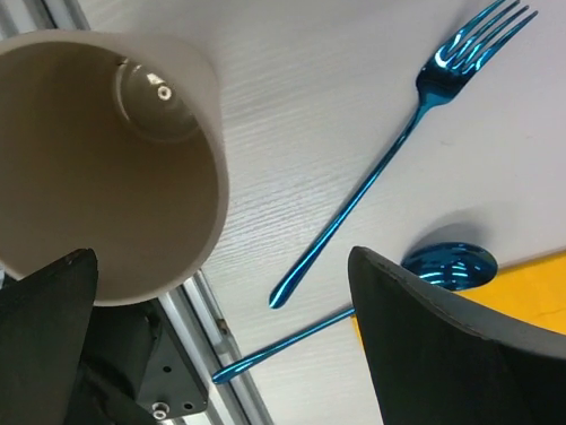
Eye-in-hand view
Question: In a left-to-right mirrored copy of this picture, which half holds the thin shiny blue utensil @ x=469, y=49: right or left?
1: left
2: right
Answer: 1

Question: To set a sponge in the same half of the image as the thin shiny blue utensil @ x=469, y=49, should the robot put it in the left or right half?
1: left
2: right
Answer: 2

Question: In a horizontally flipped copy of this photo, which side of the beige cup @ x=75, y=145 would the spoon @ x=452, y=266 be on: left or right?
1: right
2: left
Answer: 2

Question: From the camera's view, which side of the beige cup @ x=75, y=145 should I push, right or left, to slide it away from the spoon @ x=452, y=266?
1: right
2: left
Answer: 1

